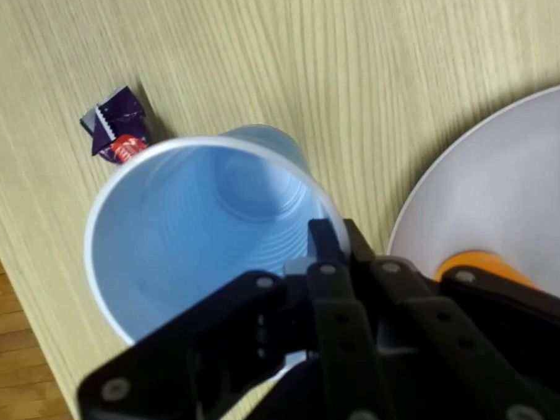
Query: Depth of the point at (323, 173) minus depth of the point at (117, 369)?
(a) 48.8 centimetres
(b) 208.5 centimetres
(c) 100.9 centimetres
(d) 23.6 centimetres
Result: (d) 23.6 centimetres
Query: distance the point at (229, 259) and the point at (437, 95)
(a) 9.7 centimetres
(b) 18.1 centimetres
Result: (b) 18.1 centimetres
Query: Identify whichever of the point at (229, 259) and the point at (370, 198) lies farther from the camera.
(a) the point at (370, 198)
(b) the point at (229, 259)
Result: (a) the point at (370, 198)
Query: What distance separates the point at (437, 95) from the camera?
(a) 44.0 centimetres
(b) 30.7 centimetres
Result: (b) 30.7 centimetres
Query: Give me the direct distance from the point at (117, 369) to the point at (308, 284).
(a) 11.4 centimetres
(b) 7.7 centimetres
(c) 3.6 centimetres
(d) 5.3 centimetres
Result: (d) 5.3 centimetres
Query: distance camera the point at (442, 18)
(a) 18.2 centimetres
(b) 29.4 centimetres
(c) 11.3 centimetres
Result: (b) 29.4 centimetres
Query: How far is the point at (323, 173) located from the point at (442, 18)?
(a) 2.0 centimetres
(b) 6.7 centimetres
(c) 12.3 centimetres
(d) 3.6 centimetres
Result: (c) 12.3 centimetres
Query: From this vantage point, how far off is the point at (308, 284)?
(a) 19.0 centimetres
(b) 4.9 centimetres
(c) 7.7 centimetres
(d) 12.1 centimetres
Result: (d) 12.1 centimetres
